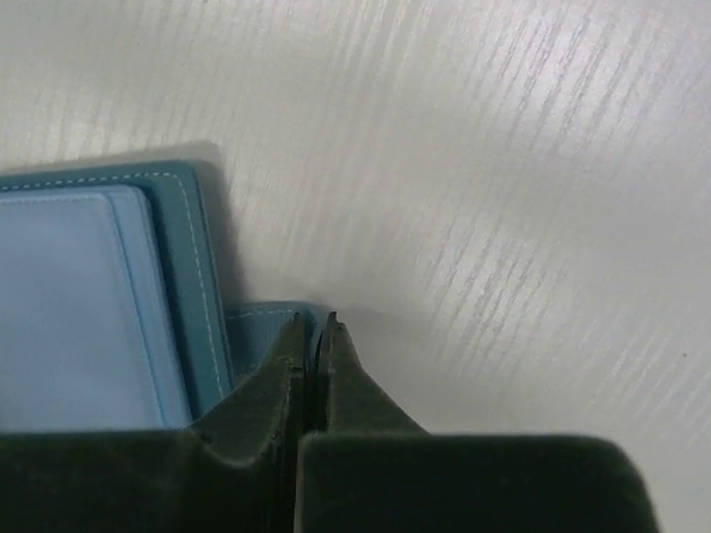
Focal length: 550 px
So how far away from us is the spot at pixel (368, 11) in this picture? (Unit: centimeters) 12.8 cm.
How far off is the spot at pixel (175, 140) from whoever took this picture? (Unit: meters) 0.139 m.
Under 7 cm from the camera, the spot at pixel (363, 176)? No.
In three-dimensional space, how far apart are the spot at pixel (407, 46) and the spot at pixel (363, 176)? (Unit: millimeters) 33 mm.
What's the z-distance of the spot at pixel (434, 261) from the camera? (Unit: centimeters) 15.0 cm.
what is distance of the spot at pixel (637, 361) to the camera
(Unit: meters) 0.160 m.
